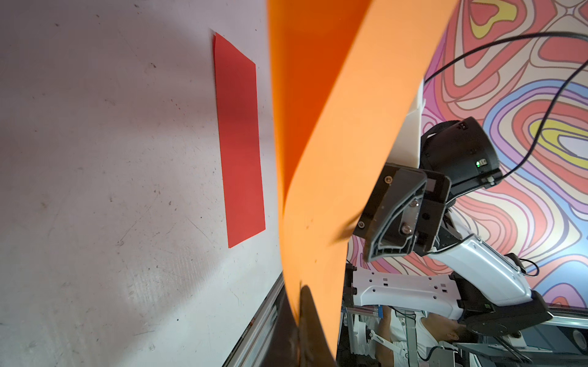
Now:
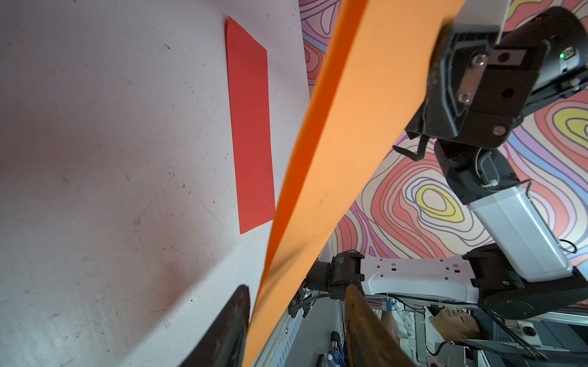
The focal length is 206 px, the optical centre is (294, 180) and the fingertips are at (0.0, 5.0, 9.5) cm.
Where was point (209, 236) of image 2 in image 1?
[196, 252]
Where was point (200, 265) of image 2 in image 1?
[186, 283]
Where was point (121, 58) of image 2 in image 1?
[105, 79]
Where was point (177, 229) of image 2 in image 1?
[162, 248]
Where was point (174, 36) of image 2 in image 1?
[161, 55]
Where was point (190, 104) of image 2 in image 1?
[176, 121]
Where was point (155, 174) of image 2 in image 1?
[140, 193]
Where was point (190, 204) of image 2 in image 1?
[176, 221]
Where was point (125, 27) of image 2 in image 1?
[109, 49]
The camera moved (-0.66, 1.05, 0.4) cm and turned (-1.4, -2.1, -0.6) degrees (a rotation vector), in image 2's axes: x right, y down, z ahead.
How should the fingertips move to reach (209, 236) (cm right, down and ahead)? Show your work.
Match in image 1: (196, 252)
Lens distortion: small
Without the rotation = (196, 252) rotated by (1.4, 2.1, 0.6) degrees = (205, 244)
Shift in y = 244 - 236 = 8 px, too small to triangulate
Depth: about 24.9 cm
Right of the camera: about -10.4 cm
Down from the camera: about 6.3 cm
Offset = (right, down, depth) - fingertips = (-10.4, 6.3, 24.9) - (0.0, 5.0, 9.5) = (-10.4, 1.3, 15.4) cm
If I closed now, would that point be between the fingertips? no
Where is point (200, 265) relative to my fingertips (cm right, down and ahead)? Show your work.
Match in image 1: (186, 283)
Lens distortion: small
Without the rotation = (186, 283) rotated by (1.4, 2.1, 0.6) degrees = (196, 274)
Shift in y = 274 - 265 = 9 px, too small to triangulate
Depth: about 23.5 cm
Right of the camera: about -10.8 cm
Down from the camera: about 9.1 cm
Offset = (right, down, depth) - fingertips = (-10.8, 9.1, 23.5) - (0.0, 5.0, 9.5) = (-10.8, 4.1, 14.0) cm
If I closed now, would that point be between the fingertips? no
